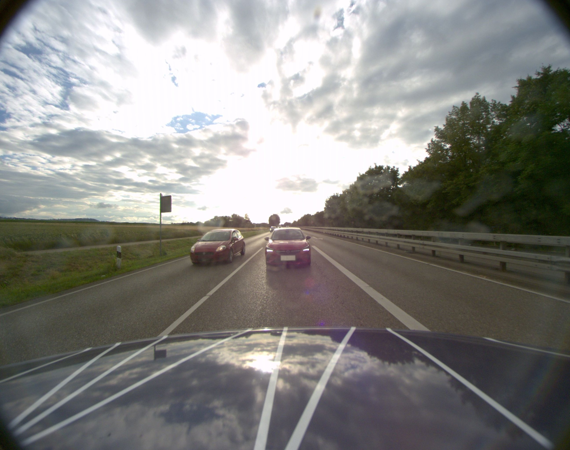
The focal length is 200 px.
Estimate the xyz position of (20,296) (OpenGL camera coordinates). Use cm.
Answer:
(-710, -184, -536)

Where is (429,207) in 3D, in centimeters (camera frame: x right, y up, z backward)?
(1545, 210, -2155)

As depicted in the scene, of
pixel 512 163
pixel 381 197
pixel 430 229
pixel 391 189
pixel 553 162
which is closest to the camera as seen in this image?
pixel 553 162

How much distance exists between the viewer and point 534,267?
4641 millimetres

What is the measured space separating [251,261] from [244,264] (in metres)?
0.84

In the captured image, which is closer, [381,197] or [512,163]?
[512,163]

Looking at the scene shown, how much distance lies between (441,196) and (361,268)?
20.5 meters

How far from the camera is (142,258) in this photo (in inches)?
490

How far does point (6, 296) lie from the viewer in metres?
5.45

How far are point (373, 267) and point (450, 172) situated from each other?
2279 centimetres

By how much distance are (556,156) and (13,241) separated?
3194cm

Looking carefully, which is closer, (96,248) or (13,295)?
(13,295)

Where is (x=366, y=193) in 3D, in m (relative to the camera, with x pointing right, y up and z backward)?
(15.87, 6.70, -39.76)

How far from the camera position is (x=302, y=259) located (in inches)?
279

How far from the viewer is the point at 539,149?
12017 millimetres

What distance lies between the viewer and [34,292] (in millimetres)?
5541

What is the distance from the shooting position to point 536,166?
12.1 meters

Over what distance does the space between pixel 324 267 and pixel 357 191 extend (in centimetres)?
3947

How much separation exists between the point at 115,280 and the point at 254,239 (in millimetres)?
17599

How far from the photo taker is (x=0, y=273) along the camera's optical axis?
706 cm

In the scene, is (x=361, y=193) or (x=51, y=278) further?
(x=361, y=193)

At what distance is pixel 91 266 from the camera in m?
9.52

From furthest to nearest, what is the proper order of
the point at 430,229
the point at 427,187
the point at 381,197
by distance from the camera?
the point at 381,197, the point at 430,229, the point at 427,187
